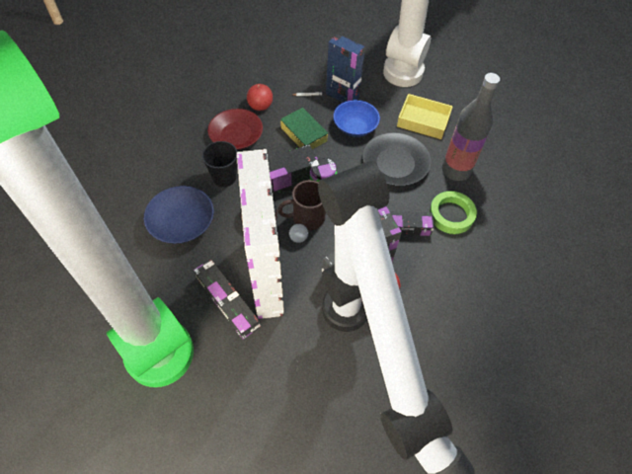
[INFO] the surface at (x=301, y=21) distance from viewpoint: 1.66 metres
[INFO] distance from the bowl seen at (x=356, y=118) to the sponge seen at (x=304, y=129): 0.16 metres
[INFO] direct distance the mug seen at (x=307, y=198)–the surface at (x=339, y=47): 0.40 metres
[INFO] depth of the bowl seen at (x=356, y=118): 1.44 metres
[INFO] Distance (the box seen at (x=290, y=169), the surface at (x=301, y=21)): 0.66 metres
